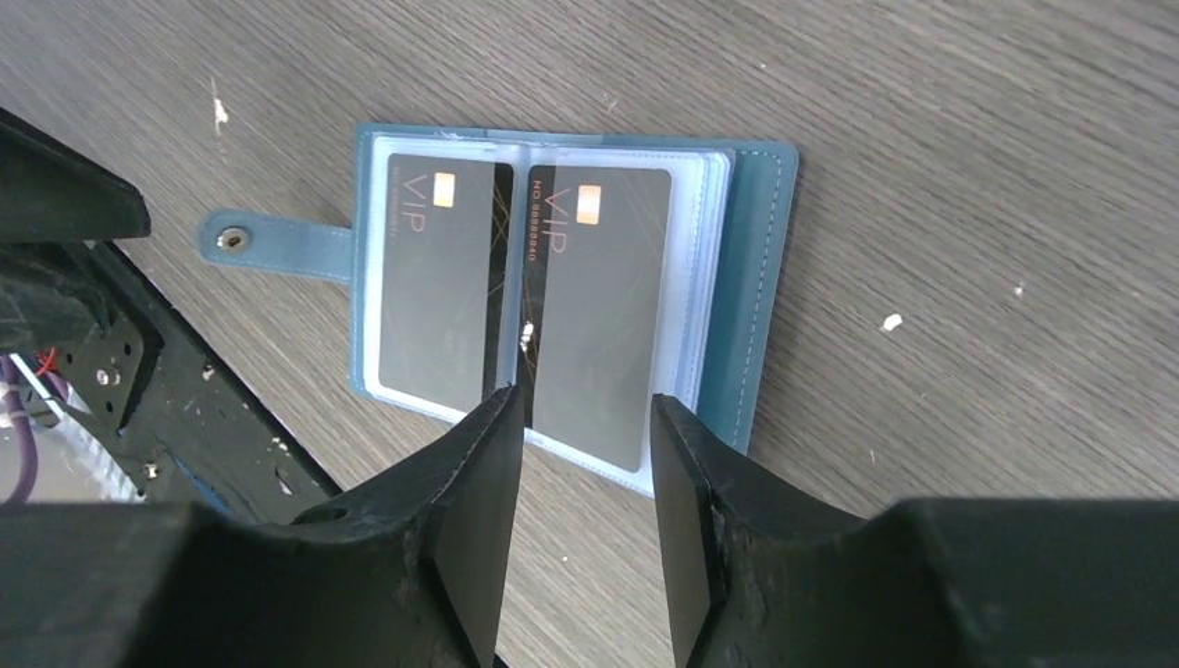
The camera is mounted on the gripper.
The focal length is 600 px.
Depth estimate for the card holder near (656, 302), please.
approximately 17.2 cm
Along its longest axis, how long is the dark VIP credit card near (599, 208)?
approximately 8.6 cm
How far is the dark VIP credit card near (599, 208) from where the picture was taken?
approximately 17.6 cm
